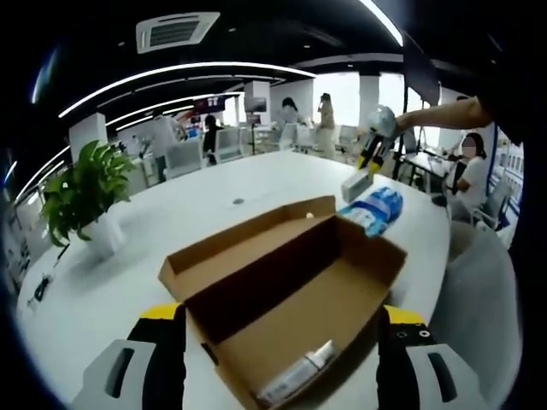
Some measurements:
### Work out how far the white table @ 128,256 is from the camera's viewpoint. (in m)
about 0.356m

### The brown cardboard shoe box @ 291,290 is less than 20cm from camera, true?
nope

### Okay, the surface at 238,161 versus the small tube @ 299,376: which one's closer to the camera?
the small tube @ 299,376

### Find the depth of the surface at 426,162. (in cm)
about 85.9cm

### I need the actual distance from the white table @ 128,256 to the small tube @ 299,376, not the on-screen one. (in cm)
about 49.5cm

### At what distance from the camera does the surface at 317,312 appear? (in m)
about 0.256m

